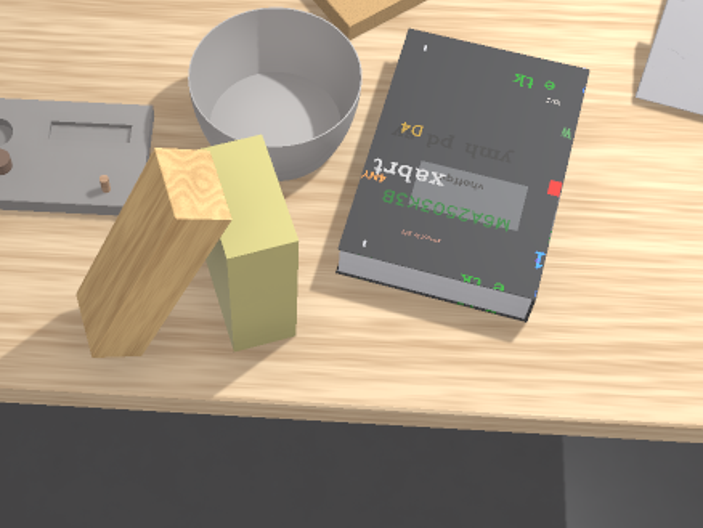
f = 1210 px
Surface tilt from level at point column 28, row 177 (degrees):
0
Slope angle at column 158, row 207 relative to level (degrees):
64
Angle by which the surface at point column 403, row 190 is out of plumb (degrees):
90
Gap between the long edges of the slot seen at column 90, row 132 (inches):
0.7
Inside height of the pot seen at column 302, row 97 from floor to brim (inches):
2.4
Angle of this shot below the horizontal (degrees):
60
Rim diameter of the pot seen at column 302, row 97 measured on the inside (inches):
5.1
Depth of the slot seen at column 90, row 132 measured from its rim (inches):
0.2
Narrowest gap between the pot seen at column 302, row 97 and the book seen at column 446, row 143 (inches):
0.7
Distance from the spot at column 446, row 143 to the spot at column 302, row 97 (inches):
5.2
